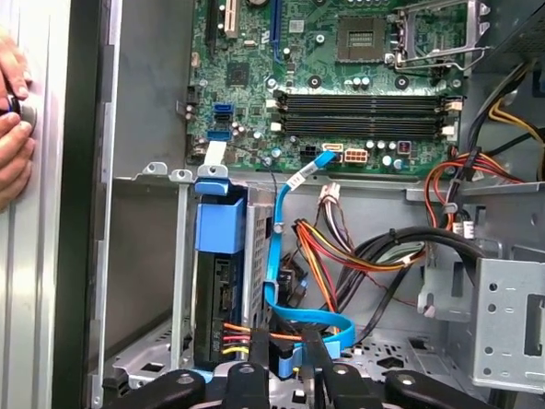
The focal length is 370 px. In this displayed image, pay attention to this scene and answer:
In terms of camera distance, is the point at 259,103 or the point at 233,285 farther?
the point at 259,103

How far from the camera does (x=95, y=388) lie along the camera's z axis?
0.203 m

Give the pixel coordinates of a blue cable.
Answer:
[277, 253]

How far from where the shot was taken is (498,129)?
31.8cm

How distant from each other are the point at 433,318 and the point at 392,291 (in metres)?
0.044

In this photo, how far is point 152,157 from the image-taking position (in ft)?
0.979

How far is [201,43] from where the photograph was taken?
1.150ft

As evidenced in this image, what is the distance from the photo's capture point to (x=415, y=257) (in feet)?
0.931

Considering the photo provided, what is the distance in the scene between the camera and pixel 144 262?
29.3 cm

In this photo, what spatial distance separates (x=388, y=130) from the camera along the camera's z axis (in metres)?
0.318

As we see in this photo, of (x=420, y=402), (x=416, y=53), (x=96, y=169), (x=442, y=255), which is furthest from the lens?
(x=416, y=53)

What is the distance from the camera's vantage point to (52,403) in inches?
7.89

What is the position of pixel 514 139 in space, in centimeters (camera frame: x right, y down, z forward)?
(20.8, -5.6, 31.6)

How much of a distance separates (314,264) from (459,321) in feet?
0.382

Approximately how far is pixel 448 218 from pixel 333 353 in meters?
0.180

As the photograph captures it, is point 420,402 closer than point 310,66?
Yes

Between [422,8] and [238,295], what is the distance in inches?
11.06

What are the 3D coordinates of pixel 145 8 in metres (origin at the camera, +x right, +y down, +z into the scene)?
(-0.098, -0.152, 0.278)
